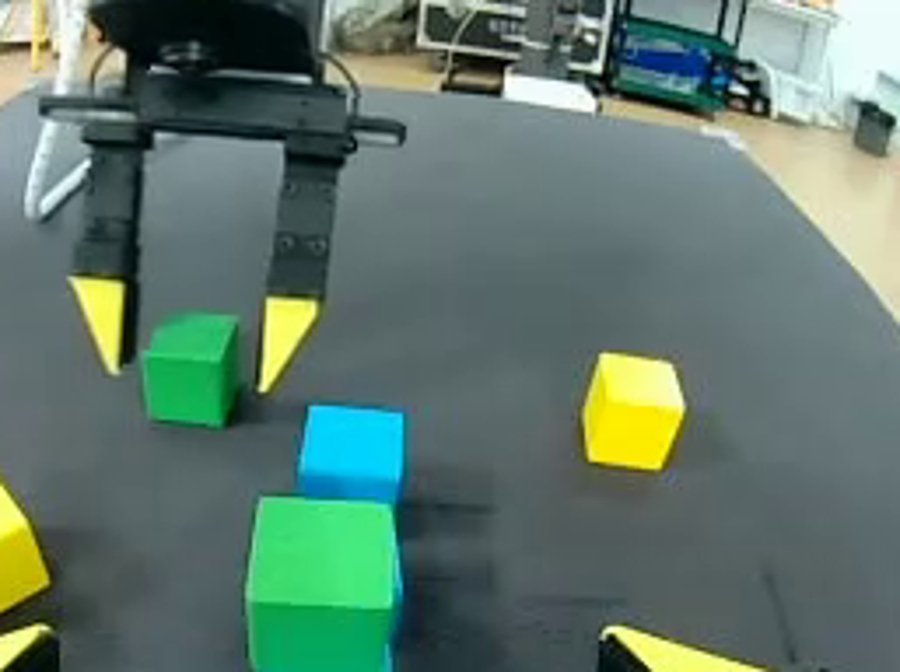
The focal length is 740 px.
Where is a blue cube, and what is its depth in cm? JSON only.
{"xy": [351, 442], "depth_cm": 22.6}
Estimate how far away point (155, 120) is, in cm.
24.7
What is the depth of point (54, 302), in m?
0.331
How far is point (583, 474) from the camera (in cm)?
26.0
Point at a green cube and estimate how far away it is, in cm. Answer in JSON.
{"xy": [320, 561], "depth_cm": 15.2}
